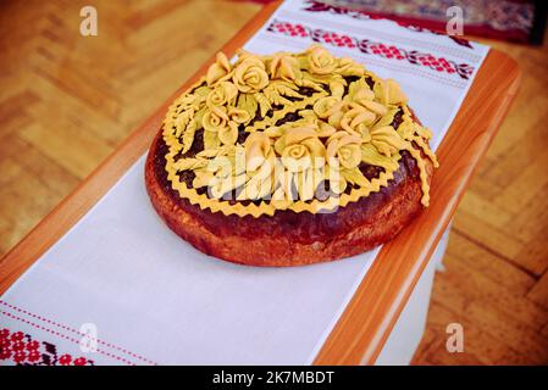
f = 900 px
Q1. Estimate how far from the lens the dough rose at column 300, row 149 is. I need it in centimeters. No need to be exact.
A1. 96 centimeters

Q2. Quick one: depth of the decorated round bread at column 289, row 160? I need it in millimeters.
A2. 958 millimeters

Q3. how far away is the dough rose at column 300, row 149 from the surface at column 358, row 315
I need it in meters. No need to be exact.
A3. 0.18 meters

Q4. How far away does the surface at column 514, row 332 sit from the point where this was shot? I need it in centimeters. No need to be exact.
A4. 135 centimeters

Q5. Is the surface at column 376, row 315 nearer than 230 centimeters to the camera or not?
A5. Yes

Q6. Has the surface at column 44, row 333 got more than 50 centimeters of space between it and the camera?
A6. Yes

